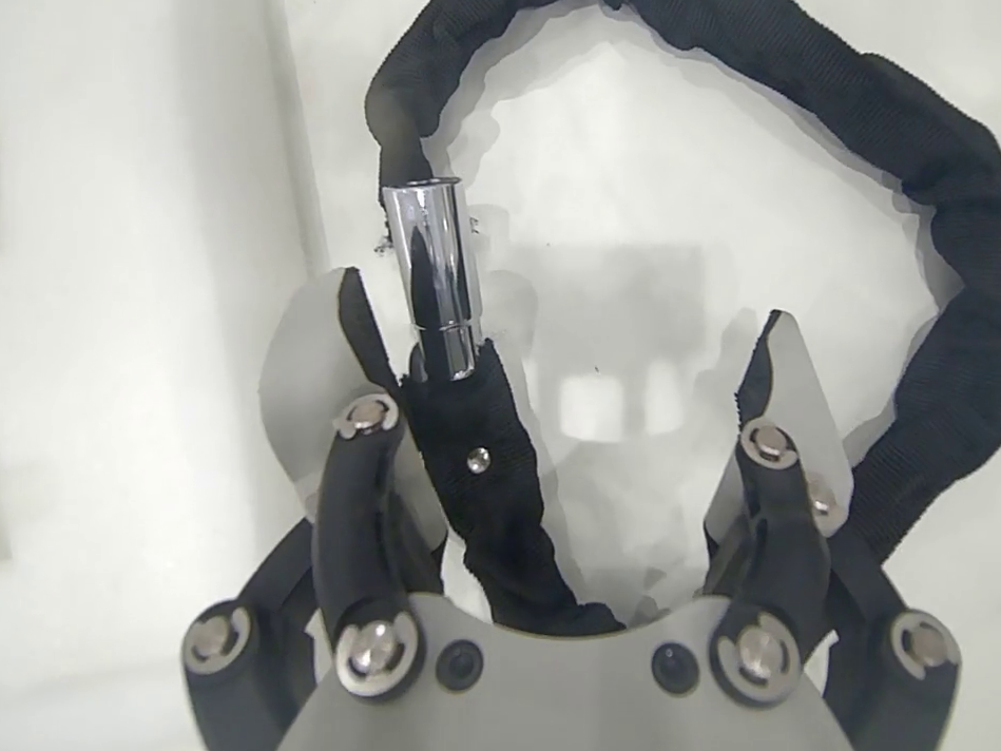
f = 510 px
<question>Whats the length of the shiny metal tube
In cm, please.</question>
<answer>4.8</answer>
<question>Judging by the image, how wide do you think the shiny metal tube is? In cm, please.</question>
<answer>1.7</answer>
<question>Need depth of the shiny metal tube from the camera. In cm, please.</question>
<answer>11.6</answer>
